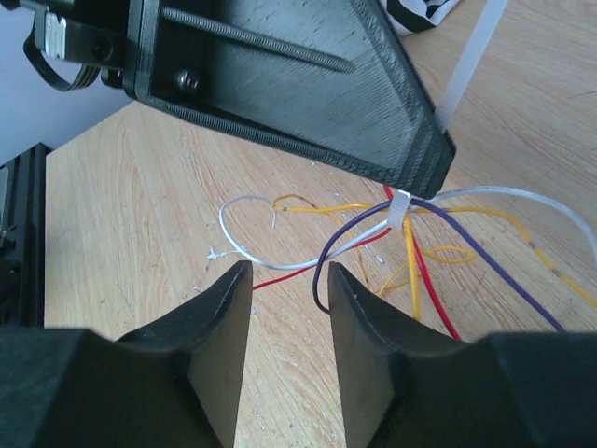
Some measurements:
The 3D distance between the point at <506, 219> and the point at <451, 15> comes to 306 millimetres.
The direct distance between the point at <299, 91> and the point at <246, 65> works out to 16 millimetres.
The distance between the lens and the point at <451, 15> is 438 millimetres.
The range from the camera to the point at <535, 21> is 379 millimetres.
